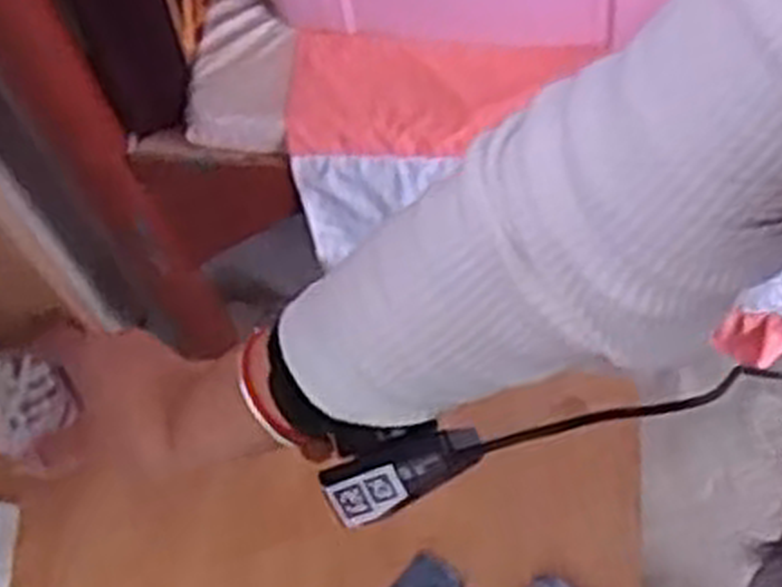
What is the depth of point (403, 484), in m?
0.501
